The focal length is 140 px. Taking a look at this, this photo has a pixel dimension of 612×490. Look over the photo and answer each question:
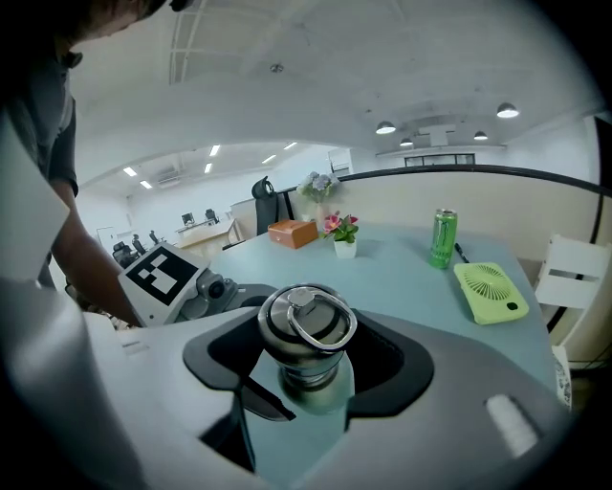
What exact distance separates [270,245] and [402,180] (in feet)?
2.298

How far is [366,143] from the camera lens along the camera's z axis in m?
4.823

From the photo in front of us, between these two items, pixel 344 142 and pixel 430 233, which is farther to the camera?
pixel 344 142

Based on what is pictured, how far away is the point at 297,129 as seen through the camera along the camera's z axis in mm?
2968

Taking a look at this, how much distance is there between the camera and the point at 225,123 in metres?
2.025

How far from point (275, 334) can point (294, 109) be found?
13.082 ft

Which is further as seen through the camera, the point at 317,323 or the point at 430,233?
the point at 430,233

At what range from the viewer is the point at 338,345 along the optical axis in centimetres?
7.0

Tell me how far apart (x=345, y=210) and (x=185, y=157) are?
6421 mm

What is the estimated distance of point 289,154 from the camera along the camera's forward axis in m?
6.452

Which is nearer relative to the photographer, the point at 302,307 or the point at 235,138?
the point at 302,307

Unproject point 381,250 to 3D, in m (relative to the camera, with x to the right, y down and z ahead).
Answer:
(0.249, 0.041, 0.457)

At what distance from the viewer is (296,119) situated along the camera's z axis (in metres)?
2.818

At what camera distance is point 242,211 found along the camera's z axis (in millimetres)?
2009

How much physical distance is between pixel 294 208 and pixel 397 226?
766 millimetres

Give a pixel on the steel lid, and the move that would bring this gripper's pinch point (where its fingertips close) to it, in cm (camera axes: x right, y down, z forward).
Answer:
(308, 327), offset (0.7, 0.0, -3.0)

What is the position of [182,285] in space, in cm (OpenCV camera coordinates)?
(-11.3, 4.3, 10.0)

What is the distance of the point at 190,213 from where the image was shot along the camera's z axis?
4.852 meters
